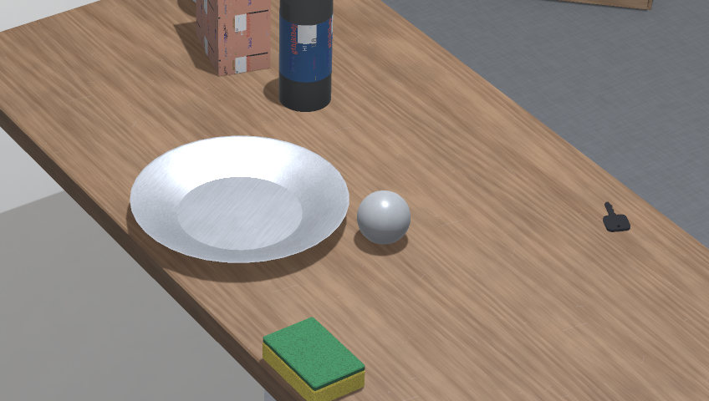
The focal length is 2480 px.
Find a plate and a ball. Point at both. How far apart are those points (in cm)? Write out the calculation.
Plate: at (239, 199), depth: about 266.6 cm
Ball: at (384, 217), depth: about 257.5 cm
Difference in the image plane: about 15.6 cm
Depth difference = 266.6 - 257.5 = 9.1 cm
Total distance = sqrt(difference in the image plane^2 + depth difference^2) = sqrt(15.6^2 + 9.1^2) = 18.1 cm
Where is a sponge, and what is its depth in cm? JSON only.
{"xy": [313, 361], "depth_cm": 240.8}
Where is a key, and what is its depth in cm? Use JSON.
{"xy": [615, 220], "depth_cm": 265.1}
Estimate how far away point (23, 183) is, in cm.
320.4
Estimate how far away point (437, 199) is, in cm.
268.1
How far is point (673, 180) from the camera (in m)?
4.38
